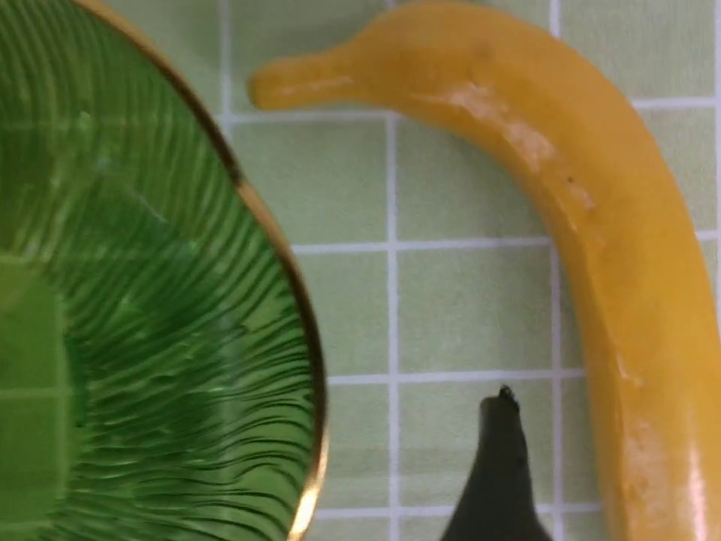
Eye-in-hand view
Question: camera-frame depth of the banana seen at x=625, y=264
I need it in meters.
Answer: 0.171 meters.

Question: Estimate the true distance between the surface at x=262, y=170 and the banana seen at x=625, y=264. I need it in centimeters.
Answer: 10.9 centimeters.

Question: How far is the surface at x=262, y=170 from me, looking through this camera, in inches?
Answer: 8.2 inches.

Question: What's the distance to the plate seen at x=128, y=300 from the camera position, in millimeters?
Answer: 210 millimeters.

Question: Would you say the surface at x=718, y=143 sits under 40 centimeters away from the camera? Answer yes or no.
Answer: Yes.

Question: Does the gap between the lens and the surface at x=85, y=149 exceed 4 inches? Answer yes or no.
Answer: Yes.

